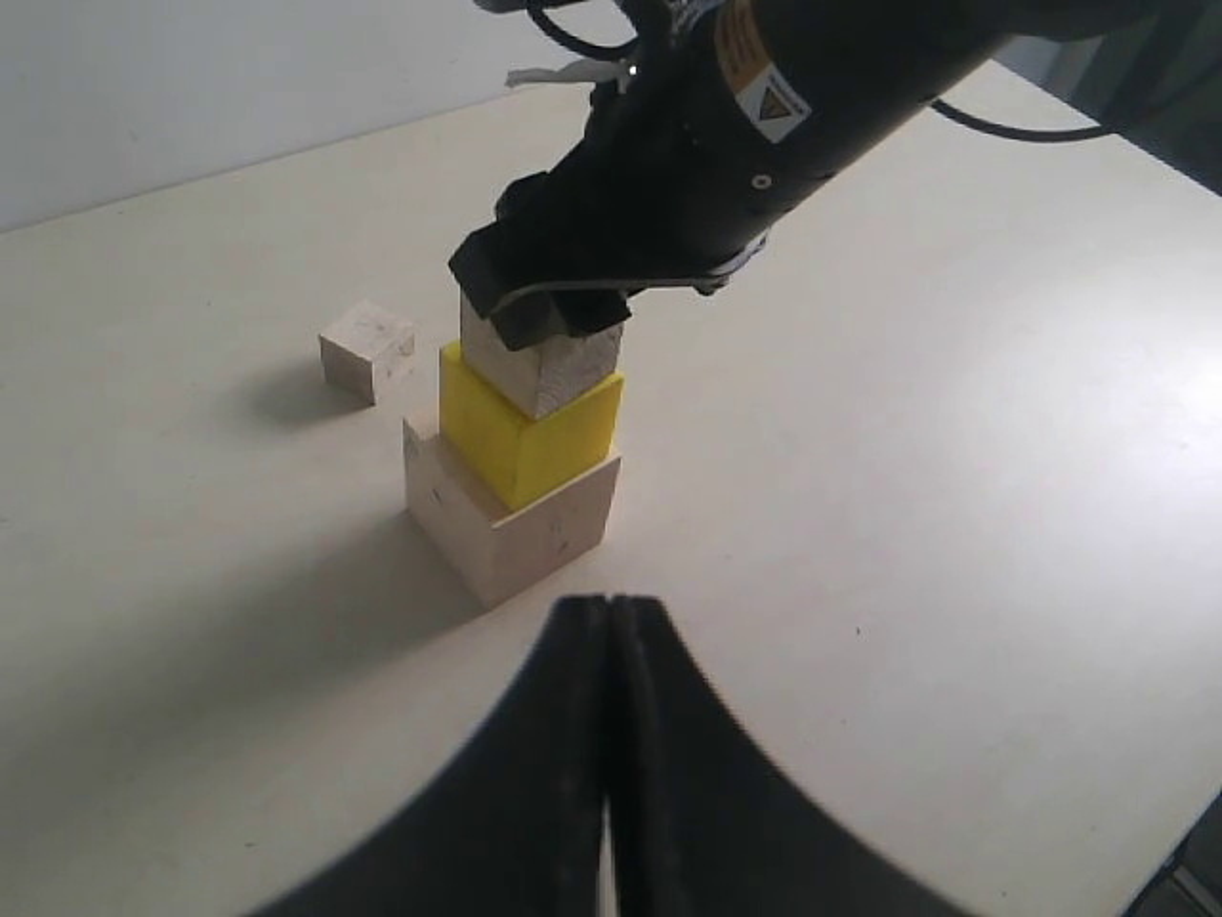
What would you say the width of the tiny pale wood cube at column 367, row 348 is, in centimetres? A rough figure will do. 5 centimetres
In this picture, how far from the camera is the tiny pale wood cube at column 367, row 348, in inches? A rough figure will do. 22 inches
